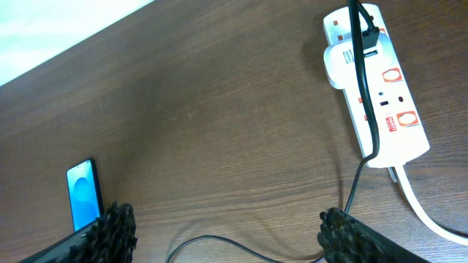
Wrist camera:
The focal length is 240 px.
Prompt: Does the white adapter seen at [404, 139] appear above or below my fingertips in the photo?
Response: above

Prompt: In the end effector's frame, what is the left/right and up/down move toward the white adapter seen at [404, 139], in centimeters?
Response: 19.2 to the right, then 4.8 down

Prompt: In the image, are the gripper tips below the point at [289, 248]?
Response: no

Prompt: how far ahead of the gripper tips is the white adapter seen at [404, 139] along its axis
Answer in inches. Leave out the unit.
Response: 6.5

